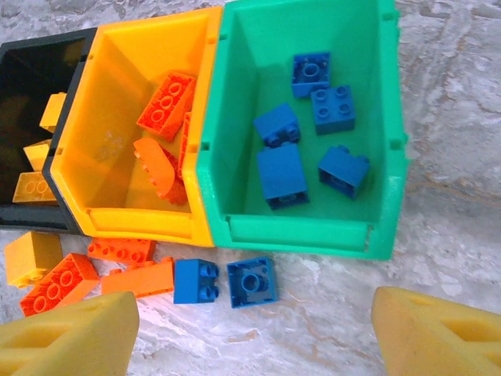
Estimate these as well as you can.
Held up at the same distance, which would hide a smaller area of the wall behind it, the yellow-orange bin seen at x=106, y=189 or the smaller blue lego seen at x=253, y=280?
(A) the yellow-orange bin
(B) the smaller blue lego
B
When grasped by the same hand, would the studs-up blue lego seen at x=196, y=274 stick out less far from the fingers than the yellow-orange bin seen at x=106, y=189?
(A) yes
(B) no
A
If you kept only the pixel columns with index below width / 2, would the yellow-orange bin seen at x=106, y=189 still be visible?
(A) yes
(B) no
A
